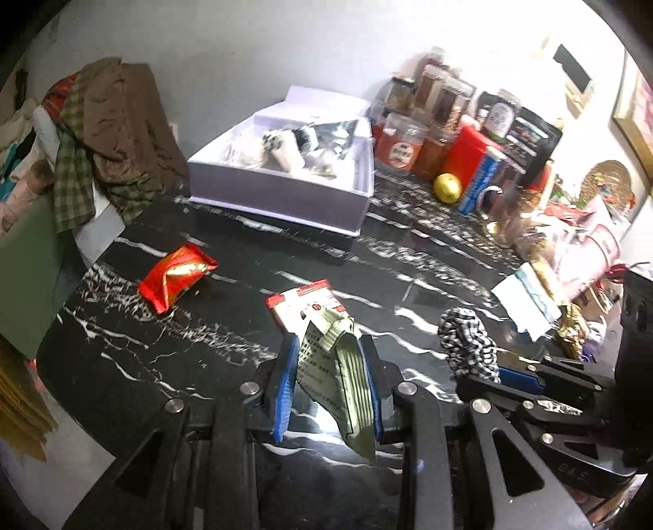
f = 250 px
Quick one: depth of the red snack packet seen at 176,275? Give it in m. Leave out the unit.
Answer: 0.180
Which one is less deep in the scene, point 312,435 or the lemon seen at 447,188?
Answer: point 312,435
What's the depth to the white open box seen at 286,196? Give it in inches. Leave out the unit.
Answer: 10.7
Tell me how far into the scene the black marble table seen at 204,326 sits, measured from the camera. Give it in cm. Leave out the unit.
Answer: 18.9
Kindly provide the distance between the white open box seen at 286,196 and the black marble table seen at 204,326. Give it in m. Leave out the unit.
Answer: 0.167
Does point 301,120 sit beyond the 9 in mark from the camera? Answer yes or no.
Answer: yes
